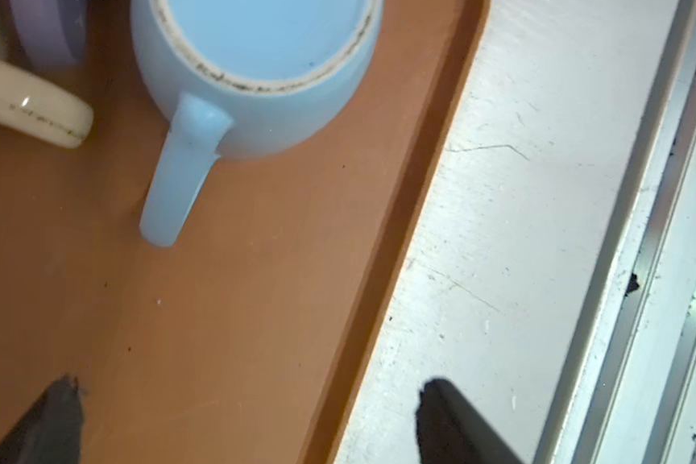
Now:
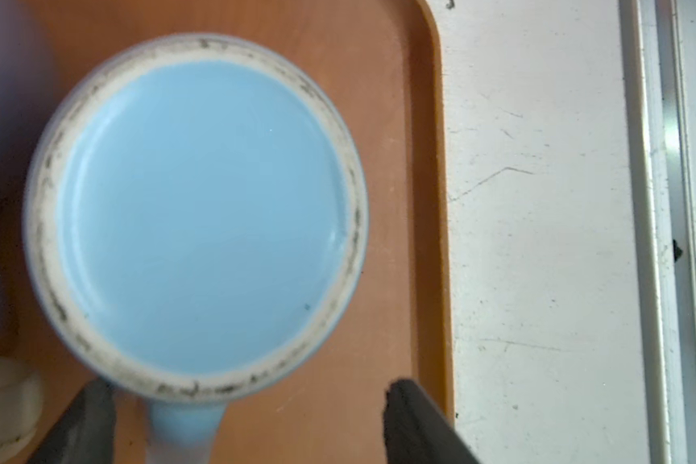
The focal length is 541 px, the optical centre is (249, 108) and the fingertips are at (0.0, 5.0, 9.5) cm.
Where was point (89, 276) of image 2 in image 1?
out of view
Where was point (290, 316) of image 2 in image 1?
[298, 65]
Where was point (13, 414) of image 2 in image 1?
[70, 115]
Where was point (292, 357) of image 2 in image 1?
[290, 87]
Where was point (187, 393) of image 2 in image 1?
[215, 77]
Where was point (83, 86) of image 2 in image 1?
out of view
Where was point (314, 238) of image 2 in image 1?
[331, 24]
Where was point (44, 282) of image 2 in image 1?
out of view
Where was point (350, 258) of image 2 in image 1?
[352, 44]
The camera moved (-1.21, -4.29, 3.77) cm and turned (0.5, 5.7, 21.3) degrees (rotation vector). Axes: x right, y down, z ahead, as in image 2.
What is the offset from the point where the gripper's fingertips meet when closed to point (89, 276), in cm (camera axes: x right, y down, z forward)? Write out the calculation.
In image 1: out of view, so can't triangulate
Depth by eye ≈ 8.9 cm
Right of the camera ≈ -2.6 cm
Down from the camera ≈ 2.6 cm
Offset = (right, down, depth) − fingertips = (-2.6, 2.6, 8.9) − (0.0, 5.0, 9.5) = (-2.6, -2.4, -0.6) cm
Between the fingers? no
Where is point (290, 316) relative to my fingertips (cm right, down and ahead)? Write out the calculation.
In image 1: (298, 65)
Lens distortion: small
With the camera's turn undone = (298, 65) rotated by (-0.5, -5.7, -21.3) degrees = (227, 65)
Parallax in y = 65 − 316 = -251 px
Pixels from centre = 65 − 108 = -43 px
Depth = (focal length × move down − pixels from centre × move ahead) / parallax = (541 × (-4.29) − (-43) × 3.77) / (-251) = (-2320.89 − (-162.11)) / (-251) = -2158.78 / (-251) = 8.6 cm
Right of the camera ≈ 0.7 cm
Down from the camera ≈ 3.1 cm
Offset = (right, down, depth) − fingertips = (0.7, 3.1, 8.6) − (0.0, 5.0, 9.5) = (0.7, -1.9, -0.9) cm
Between the fingers? no
